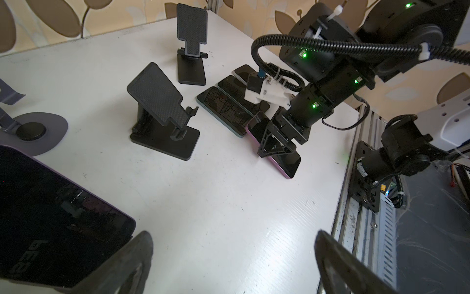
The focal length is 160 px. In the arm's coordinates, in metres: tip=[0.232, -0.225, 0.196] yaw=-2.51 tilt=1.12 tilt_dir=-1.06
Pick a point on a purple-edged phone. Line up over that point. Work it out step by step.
Purple-edged phone: pixel (287, 165)
Where the gripper would land: (201, 264)
Gap right in the image ~ 0.167 m
Gap up in the image ~ 0.169 m
Image right, in the arm's axes = (cos(yaw), sin(yaw)) = (cos(-2.51), sin(-2.51)) = (-0.807, -0.590)
Image up, in the arm's axes = (-sin(yaw), cos(yaw)) = (0.590, -0.807)
Move = gap right * image right + gap up * image up = 0.167 * (-0.807, -0.590) + 0.169 * (0.590, -0.807) = (-0.035, -0.235) m
Goal = tip + move = (0.232, -0.225) + (-0.035, -0.235) = (0.197, -0.460) m
Distance to move = sqrt((-0.035)**2 + (-0.235)**2) = 0.238 m
Lined up to begin with (within 0.02 m)? 0.238 >= 0.02, so no
